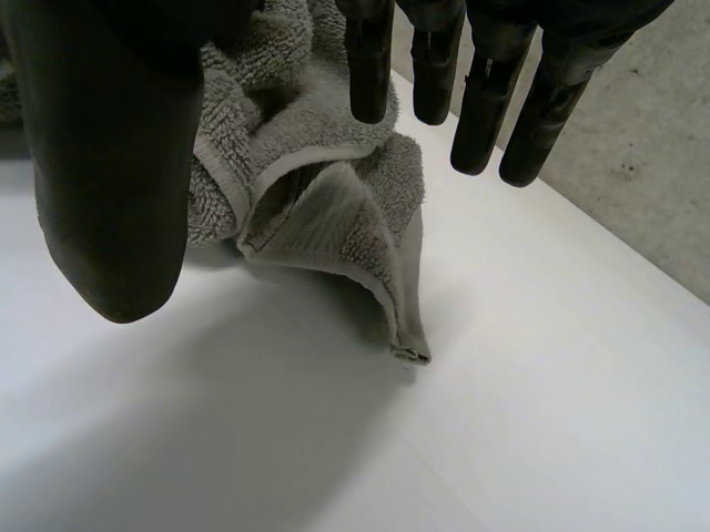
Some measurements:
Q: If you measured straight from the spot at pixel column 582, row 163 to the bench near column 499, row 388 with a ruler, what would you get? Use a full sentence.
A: The vector from the spot at pixel column 582, row 163 to the bench near column 499, row 388 has a length of 48.4 cm.
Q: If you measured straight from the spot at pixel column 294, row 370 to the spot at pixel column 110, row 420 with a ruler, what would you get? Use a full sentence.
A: The vector from the spot at pixel column 294, row 370 to the spot at pixel column 110, row 420 has a length of 6.4 cm.
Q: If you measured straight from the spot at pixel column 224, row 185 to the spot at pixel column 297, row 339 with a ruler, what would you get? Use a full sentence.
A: The vector from the spot at pixel column 224, row 185 to the spot at pixel column 297, row 339 has a length of 6.9 cm.
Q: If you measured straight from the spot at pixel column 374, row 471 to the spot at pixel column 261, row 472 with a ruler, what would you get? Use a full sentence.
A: The vector from the spot at pixel column 374, row 471 to the spot at pixel column 261, row 472 has a length of 4.1 cm.
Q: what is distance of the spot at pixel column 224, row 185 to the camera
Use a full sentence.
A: In camera coordinates, the spot at pixel column 224, row 185 has a depth of 17.8 cm.
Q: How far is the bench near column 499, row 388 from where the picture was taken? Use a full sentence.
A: Looking through the camera, the bench near column 499, row 388 is about 22.1 cm away.
